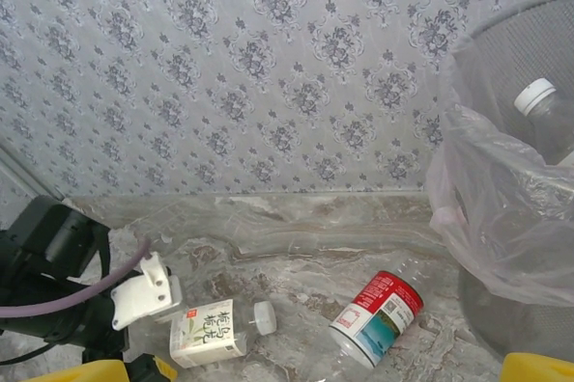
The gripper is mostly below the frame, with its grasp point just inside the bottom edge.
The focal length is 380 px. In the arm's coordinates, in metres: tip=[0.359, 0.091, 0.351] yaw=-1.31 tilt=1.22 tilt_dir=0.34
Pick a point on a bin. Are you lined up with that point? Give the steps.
Bin: at (541, 222)
Spot straight below the gripper: below the image
Error right in the image: about 0.104 m
Error up in the image: about 0.095 m
Image right, in the arm's axes = (cos(yaw), sin(yaw)) = (cos(-1.31), sin(-1.31)) = (0.258, -0.966)
Image up, in the arm's axes = (-sin(yaw), cos(yaw)) = (0.966, 0.258)
Move = error right * image right + error up * image up = 0.104 * (0.258, -0.966) + 0.095 * (0.966, 0.258) = (0.119, -0.076) m
Goal = tip + move = (0.359, 0.091) + (0.119, -0.076) = (0.478, 0.015) m
Length of the move = sqrt(0.119^2 + (-0.076)^2) = 0.141 m
Lined up (within 0.02 m)? 0.141 >= 0.02, so no
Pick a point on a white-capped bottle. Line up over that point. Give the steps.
White-capped bottle: at (556, 111)
Spot straight below the gripper: below the image
Error right in the image: about 0.194 m
Error up in the image: about 0.263 m
Image right, in the arm's axes = (cos(yaw), sin(yaw)) = (cos(-1.31), sin(-1.31)) = (0.258, -0.966)
Image up, in the arm's axes = (-sin(yaw), cos(yaw)) = (0.966, 0.258)
Move = error right * image right + error up * image up = 0.194 * (0.258, -0.966) + 0.263 * (0.966, 0.258) = (0.304, -0.120) m
Goal = tip + move = (0.359, 0.091) + (0.304, -0.120) = (0.663, -0.029) m
Length of the move = sqrt(0.304^2 + (-0.120)^2) = 0.327 m
Already lined up (within 0.02 m)? 0.327 >= 0.02, so no
